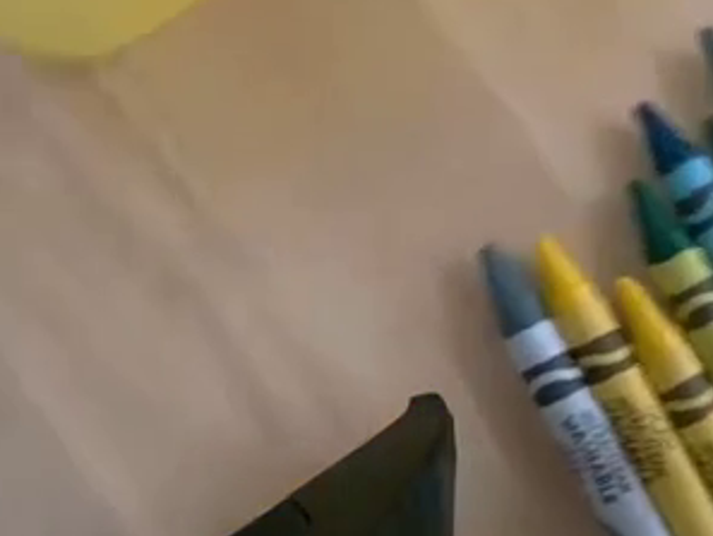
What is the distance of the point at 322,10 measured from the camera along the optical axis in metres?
0.137

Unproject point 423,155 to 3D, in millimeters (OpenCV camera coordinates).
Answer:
(12, -19, 131)

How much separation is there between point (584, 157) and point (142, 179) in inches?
2.87

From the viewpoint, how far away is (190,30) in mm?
141

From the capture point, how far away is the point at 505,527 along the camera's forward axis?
0.401ft

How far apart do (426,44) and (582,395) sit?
0.064m

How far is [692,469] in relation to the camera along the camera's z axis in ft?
0.368

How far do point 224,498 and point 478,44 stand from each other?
0.085 m

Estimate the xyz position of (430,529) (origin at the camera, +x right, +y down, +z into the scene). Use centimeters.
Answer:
(0.8, 2.9, 8.5)

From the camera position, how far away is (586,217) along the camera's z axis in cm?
12.4

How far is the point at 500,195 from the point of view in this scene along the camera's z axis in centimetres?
12.8

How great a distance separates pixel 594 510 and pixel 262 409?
0.056 metres

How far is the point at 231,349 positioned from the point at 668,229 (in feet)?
0.240

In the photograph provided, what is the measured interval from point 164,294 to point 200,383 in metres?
0.016

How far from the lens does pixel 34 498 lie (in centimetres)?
13.8

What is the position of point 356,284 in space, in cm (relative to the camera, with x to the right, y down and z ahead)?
(0.1, 0.3, 13.1)

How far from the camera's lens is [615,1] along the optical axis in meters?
0.127

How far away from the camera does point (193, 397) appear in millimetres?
134
